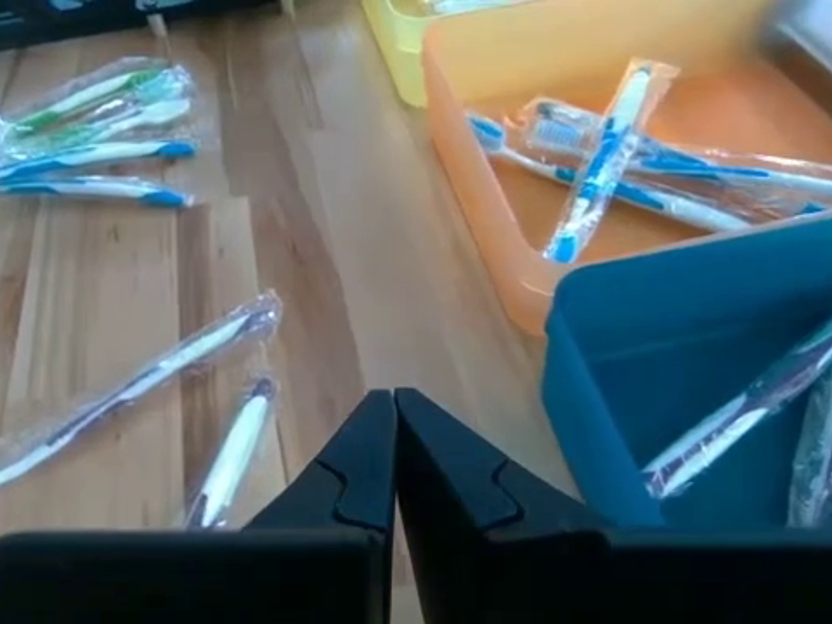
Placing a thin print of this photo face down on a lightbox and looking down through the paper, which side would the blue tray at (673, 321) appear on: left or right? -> Left
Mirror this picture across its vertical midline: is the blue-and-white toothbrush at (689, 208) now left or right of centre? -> Left
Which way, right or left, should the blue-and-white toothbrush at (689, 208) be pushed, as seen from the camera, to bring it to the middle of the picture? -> Left
